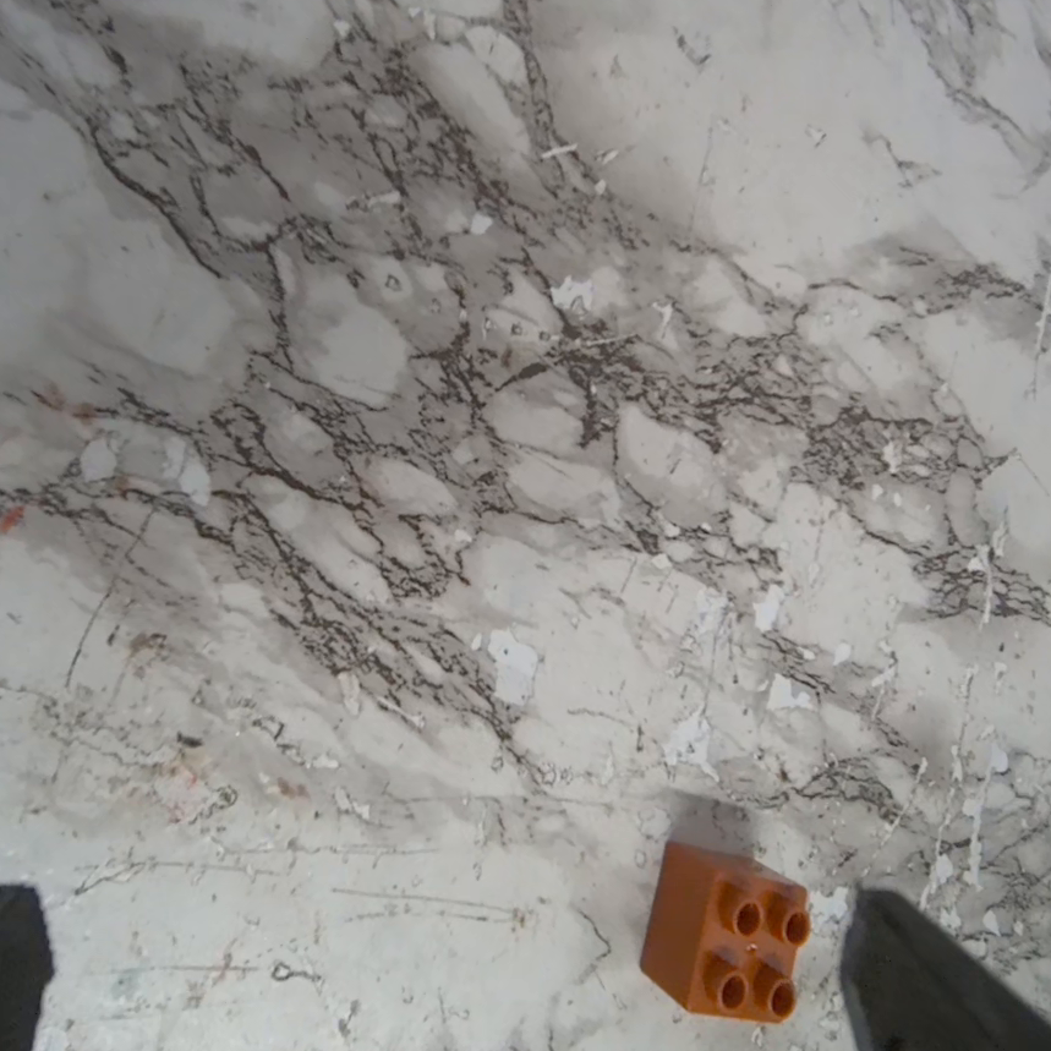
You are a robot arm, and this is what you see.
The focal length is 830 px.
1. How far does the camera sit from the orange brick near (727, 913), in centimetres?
19.6
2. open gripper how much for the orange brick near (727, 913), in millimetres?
36
